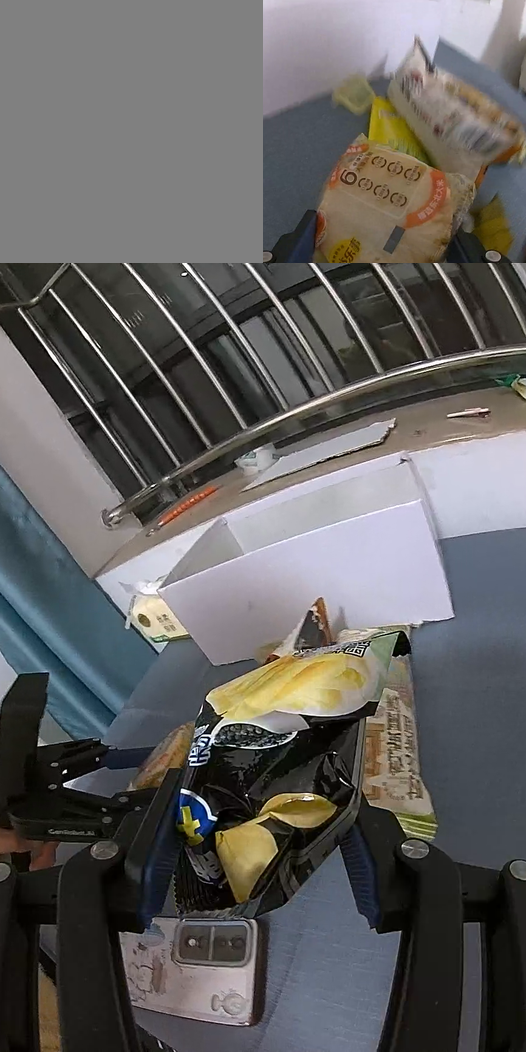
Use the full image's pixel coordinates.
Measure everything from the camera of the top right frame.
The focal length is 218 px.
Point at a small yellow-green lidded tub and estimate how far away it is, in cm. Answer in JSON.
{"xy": [354, 92], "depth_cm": 22.3}
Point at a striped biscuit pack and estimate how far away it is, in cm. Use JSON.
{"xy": [458, 120], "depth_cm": 15.1}
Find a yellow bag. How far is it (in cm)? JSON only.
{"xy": [391, 131], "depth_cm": 19.8}
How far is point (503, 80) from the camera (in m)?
0.362
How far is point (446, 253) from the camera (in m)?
0.094
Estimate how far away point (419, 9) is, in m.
0.225
